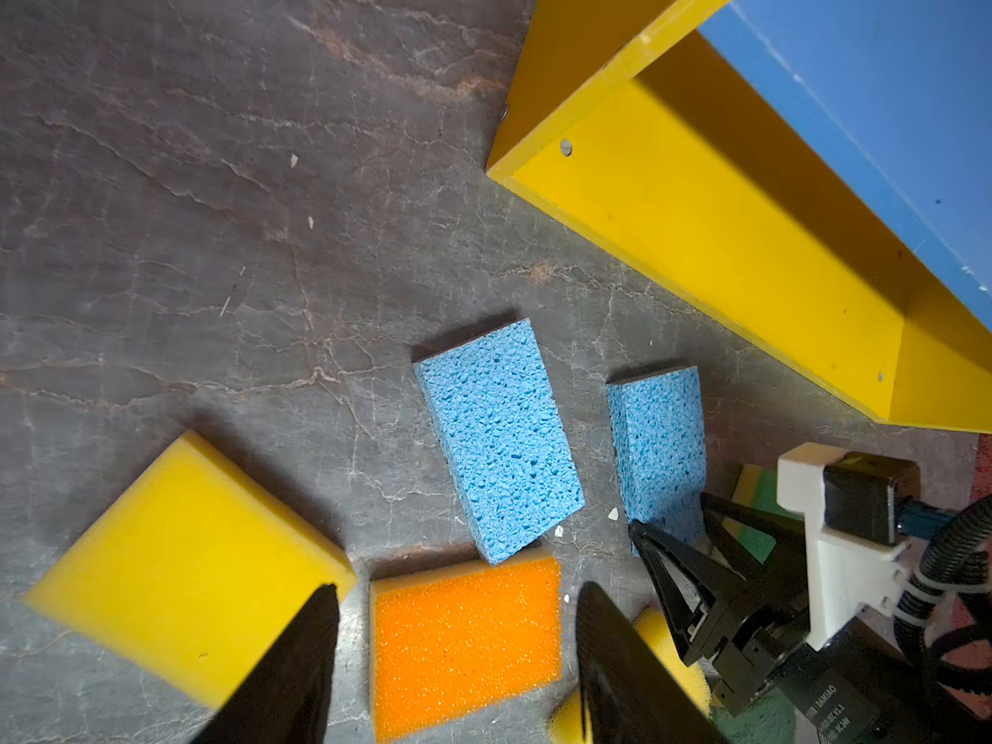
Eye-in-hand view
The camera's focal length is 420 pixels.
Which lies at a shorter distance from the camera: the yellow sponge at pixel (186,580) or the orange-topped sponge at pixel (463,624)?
The yellow sponge.
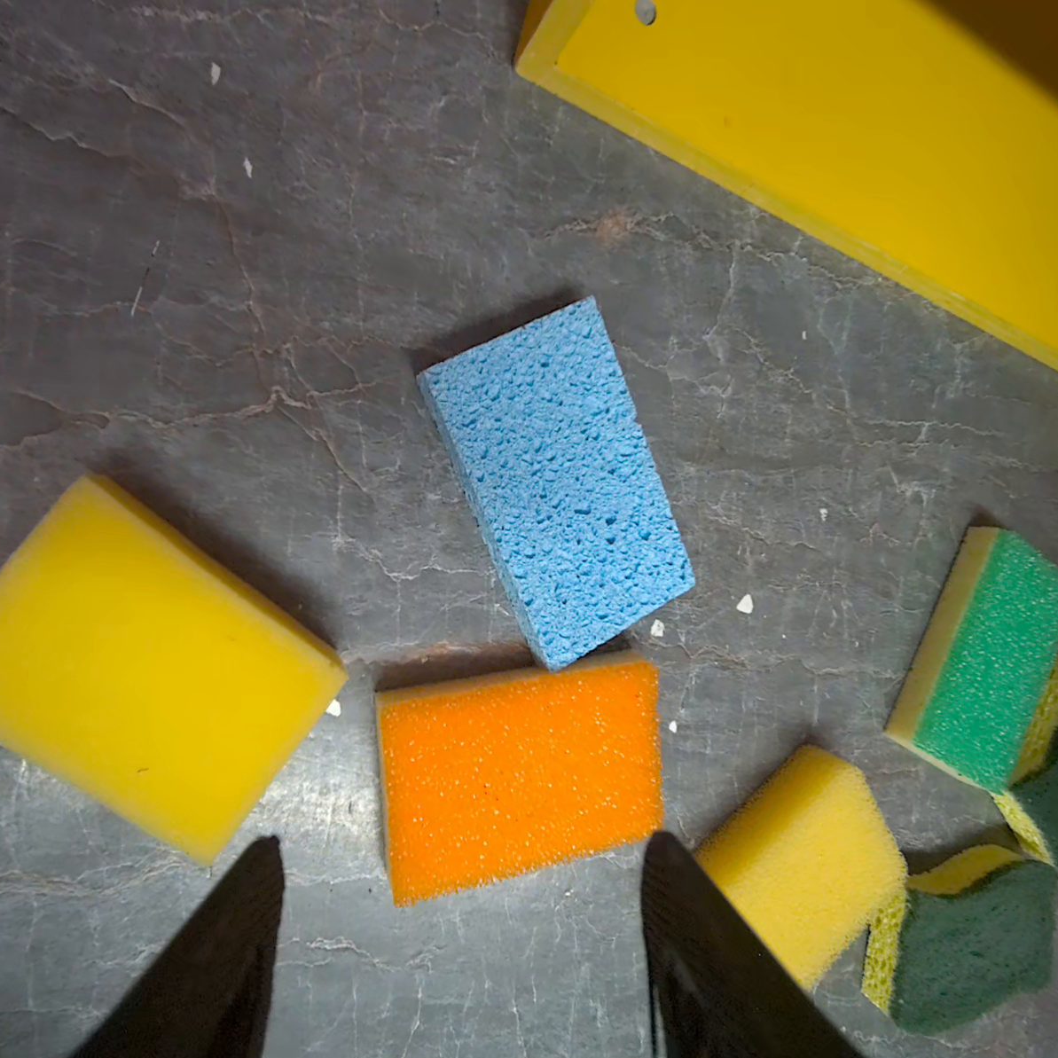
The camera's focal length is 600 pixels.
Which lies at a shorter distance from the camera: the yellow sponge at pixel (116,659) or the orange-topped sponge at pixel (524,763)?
The yellow sponge.
